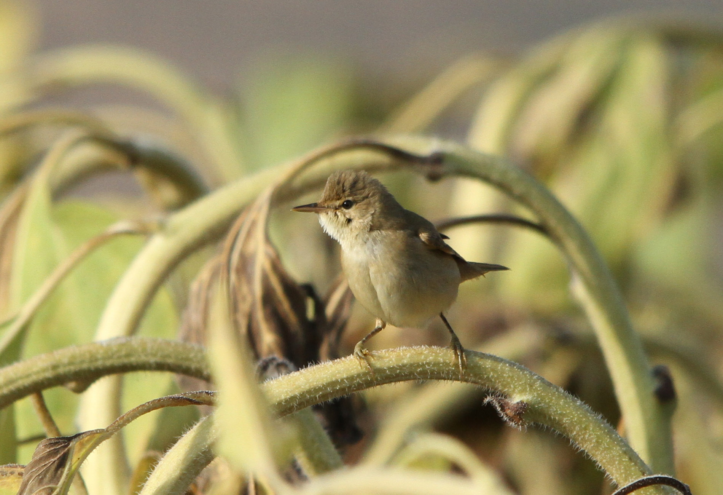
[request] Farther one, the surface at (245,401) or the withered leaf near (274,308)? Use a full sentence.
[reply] Of the surface at (245,401) and the withered leaf near (274,308), the camera is farther from the withered leaf near (274,308).
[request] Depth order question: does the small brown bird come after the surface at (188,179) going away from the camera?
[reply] No
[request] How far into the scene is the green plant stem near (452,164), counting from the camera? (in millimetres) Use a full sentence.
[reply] The z-distance from the camera to the green plant stem near (452,164) is 506 mm.
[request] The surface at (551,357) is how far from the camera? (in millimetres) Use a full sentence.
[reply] The photo places the surface at (551,357) at a depth of 618 mm.
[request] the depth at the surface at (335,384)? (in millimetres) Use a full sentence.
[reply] Seen from the camera, the surface at (335,384) lies at a depth of 398 mm.
